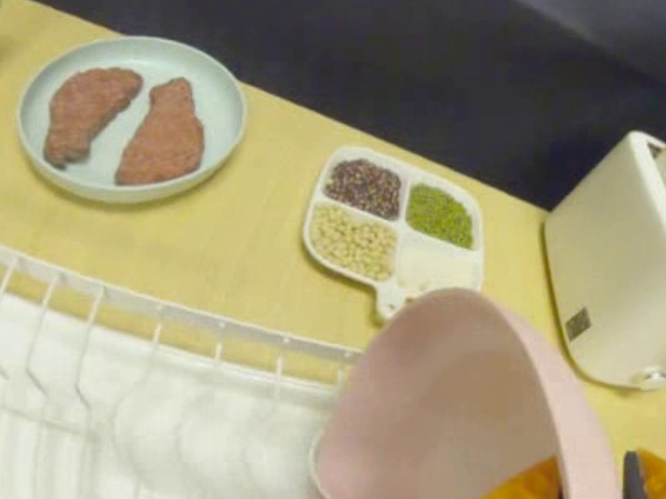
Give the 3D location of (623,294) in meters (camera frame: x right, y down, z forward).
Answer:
(0.230, 0.043, 0.384)

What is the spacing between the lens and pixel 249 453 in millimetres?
321

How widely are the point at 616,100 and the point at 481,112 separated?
16.6 centimetres

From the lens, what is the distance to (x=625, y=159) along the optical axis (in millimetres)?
437

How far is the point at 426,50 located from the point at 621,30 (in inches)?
8.81

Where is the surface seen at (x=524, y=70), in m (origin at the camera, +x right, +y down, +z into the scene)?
(0.204, -0.237, 0.558)

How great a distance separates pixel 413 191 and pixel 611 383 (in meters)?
0.29

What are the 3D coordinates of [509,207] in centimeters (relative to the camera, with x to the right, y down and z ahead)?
(20.6, -5.6, 60.1)

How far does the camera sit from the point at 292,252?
44.7 cm

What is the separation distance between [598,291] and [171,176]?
389 mm

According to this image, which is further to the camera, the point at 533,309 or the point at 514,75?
the point at 514,75

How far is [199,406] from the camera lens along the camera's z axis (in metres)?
0.33

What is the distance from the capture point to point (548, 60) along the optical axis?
0.54 meters

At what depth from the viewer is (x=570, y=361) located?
454 mm

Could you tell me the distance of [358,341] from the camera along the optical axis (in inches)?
15.88

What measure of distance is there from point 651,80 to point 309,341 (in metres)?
0.52

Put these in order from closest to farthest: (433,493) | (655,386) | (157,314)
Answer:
(433,493) < (157,314) < (655,386)

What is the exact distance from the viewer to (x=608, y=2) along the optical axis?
18.62 inches

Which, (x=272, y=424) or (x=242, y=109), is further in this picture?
(x=242, y=109)

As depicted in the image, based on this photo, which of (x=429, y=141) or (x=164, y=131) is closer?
(x=164, y=131)

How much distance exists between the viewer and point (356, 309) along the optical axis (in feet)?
1.39

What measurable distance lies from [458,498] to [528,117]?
1.761 feet

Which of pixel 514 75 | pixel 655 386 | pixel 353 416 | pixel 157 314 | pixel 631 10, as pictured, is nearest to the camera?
pixel 353 416
